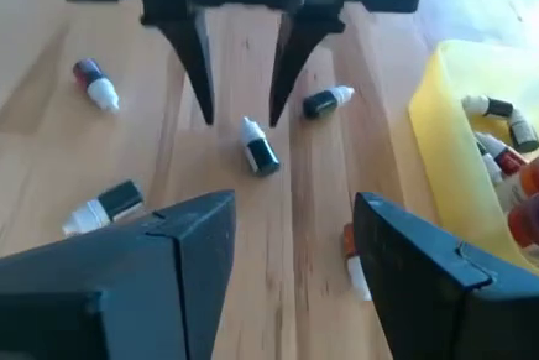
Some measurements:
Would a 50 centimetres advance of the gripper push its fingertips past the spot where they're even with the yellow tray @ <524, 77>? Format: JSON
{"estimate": true}
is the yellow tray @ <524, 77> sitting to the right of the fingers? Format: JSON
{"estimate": true}
